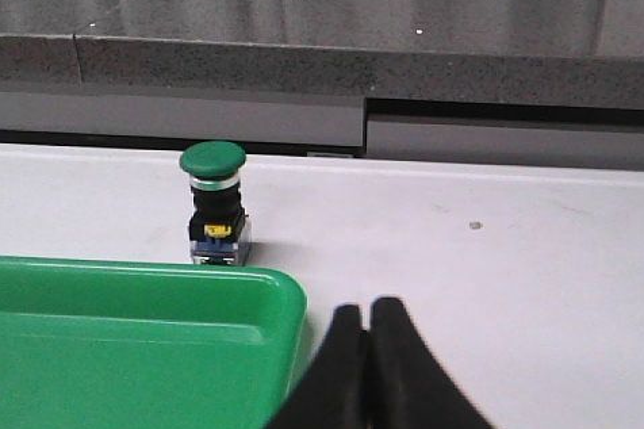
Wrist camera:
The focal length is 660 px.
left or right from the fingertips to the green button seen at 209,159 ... left
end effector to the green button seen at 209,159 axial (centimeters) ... 26.5
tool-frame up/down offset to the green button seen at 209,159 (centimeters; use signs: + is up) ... -5.9
